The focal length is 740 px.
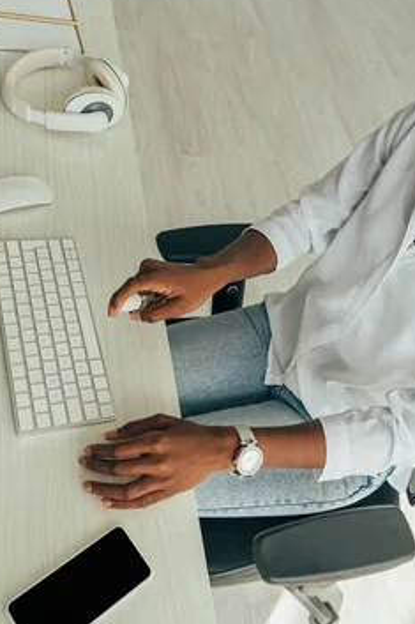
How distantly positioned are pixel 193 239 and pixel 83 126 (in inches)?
9.4

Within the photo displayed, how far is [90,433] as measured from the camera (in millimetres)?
847

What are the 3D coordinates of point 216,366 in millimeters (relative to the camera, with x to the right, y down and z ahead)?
(14, 86, 1192)

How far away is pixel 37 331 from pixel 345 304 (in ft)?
1.51

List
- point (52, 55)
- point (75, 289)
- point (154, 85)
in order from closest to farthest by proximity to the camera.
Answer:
point (75, 289) < point (52, 55) < point (154, 85)

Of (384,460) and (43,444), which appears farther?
(384,460)

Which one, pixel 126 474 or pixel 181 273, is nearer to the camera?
pixel 126 474

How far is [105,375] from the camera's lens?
35.4 inches

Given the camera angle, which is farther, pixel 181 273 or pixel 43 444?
pixel 181 273

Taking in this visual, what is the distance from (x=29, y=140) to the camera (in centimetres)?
110

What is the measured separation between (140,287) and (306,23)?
7.92 feet

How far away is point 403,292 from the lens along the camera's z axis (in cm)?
105

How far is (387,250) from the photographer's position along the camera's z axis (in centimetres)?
108

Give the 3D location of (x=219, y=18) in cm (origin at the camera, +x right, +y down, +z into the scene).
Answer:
(5, -117, 288)

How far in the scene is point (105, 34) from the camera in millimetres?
1305

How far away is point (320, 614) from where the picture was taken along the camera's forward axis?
1314mm

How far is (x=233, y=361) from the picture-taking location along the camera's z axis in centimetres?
120

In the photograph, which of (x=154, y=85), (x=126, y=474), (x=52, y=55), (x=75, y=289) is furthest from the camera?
(x=154, y=85)

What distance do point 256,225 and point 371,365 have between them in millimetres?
310

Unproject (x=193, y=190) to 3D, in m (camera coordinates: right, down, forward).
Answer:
(-0.04, -0.37, 2.26)

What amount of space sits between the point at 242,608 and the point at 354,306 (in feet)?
2.55

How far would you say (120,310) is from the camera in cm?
96

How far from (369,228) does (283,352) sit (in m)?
0.24
